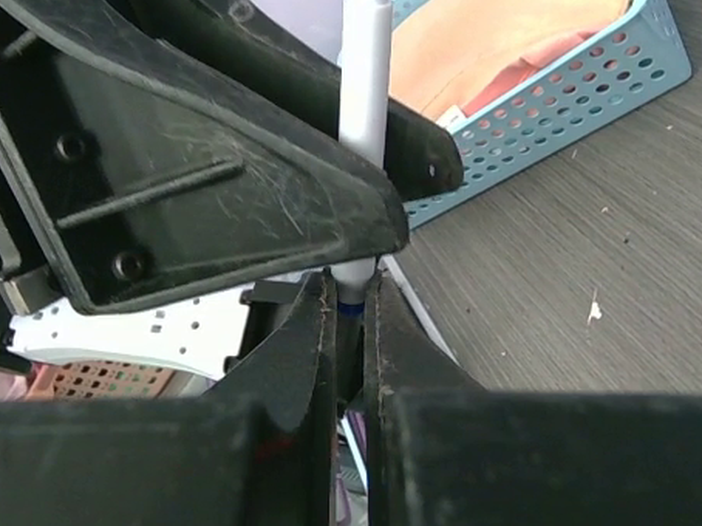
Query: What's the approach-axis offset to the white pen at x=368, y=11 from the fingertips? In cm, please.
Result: 1.2
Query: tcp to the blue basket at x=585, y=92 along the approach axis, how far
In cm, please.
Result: 23.0
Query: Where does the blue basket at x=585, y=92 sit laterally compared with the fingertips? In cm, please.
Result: right by 15.0
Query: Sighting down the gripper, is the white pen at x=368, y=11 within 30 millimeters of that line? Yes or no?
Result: no
